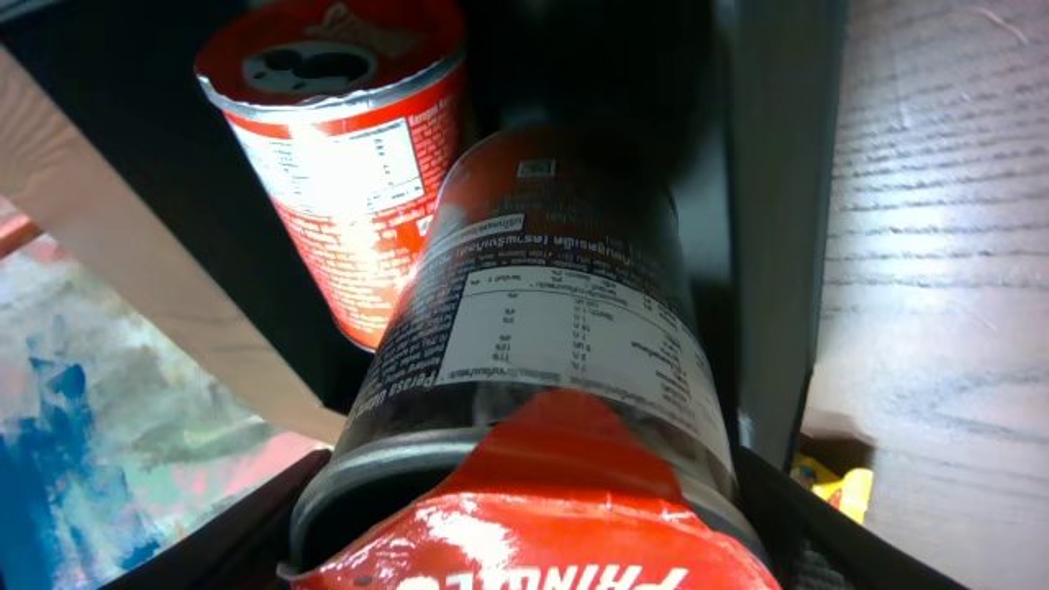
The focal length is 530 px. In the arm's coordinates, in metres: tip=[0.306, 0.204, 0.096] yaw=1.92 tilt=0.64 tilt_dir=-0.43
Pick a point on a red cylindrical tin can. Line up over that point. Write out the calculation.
Red cylindrical tin can: pixel (358, 107)
Where the gripper would land: (692, 166)
Offset right in the picture ≈ -0.066 m
Offset up in the picture ≈ 0.032 m
Picture right, in the arm's axes = (cos(yaw), sin(yaw)) = (cos(1.92), sin(1.92)) = (-0.342, 0.940)
Picture up, in the arm's axes = (-sin(yaw), cos(yaw)) = (-0.940, -0.342)
Move = offset right × picture right + offset up × picture up = -0.066 × (-0.342, 0.940) + 0.032 × (-0.940, -0.342) = (-0.008, -0.073) m
Target = tip + move = (0.306, 0.204) + (-0.008, -0.073) = (0.298, 0.131) m
Length of the move = √((-0.008)² + (-0.073)²) = 0.073 m
Lined up already (within 0.02 m)? 0.073 ≥ 0.02, so no
